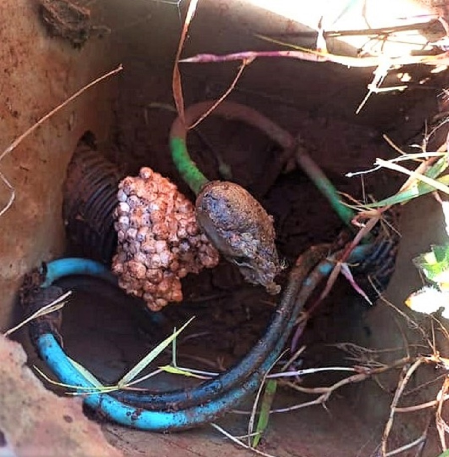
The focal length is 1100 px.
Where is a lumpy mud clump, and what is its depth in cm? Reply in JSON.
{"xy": [157, 239], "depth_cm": 55.6}
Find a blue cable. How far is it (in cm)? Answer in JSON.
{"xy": [166, 415], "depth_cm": 53.4}
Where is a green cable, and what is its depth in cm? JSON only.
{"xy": [326, 188], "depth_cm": 65.6}
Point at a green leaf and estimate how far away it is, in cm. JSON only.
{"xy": [151, 356], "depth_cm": 49.4}
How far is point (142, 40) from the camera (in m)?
0.640
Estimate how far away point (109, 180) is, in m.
0.606
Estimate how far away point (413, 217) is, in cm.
59.6
